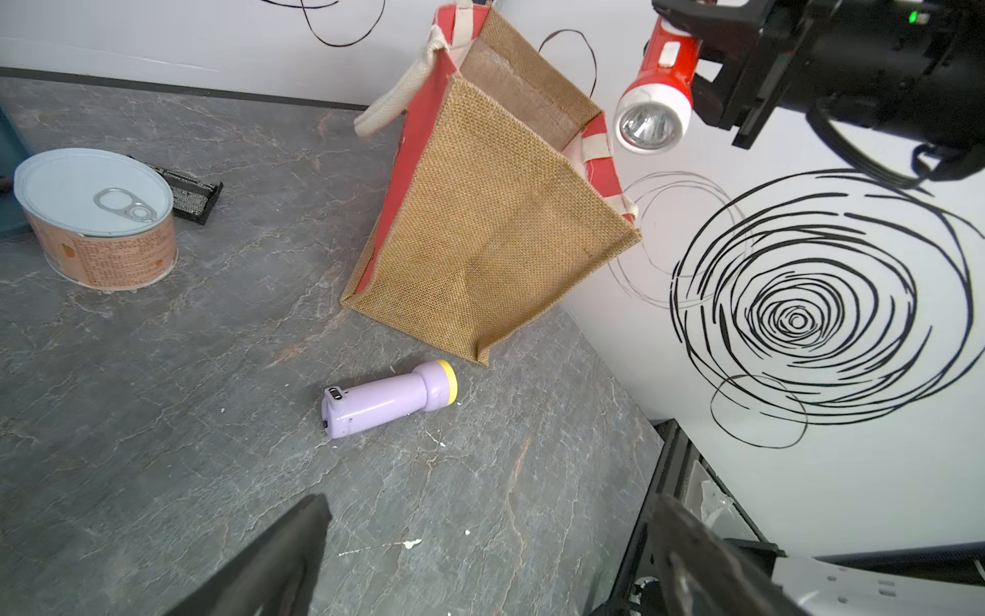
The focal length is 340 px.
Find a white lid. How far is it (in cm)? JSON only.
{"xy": [96, 212], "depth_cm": 23.5}
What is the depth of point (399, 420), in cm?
34.2
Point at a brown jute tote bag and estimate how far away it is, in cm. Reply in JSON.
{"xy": [495, 239], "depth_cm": 33.1}
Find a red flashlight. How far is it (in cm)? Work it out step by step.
Position in the image: (659, 85)
Endpoints: (635, 79), (692, 106)
Span in the image = √((692 − 635)² + (106 − 79)²) = 63 px
Actual span ≈ 3.6 cm
Distance from the camera = focal length × actual span ÷ span in the image = 340 × 3.6 ÷ 63 = 19.4 cm
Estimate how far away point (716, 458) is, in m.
0.589
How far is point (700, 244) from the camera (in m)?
0.506
